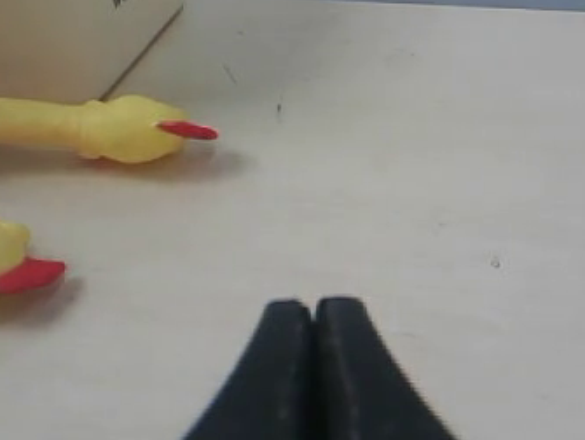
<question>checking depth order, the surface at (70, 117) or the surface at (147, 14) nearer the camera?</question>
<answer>The surface at (70, 117)</answer>
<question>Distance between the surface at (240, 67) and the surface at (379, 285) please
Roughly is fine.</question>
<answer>~0.24 metres</answer>
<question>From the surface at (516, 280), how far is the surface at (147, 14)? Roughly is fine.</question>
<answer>~0.32 metres</answer>
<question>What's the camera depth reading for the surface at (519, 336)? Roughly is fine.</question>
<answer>~0.38 metres</answer>
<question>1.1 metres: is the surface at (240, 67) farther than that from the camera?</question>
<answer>No</answer>
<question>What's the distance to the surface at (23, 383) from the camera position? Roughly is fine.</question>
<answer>~0.37 metres</answer>
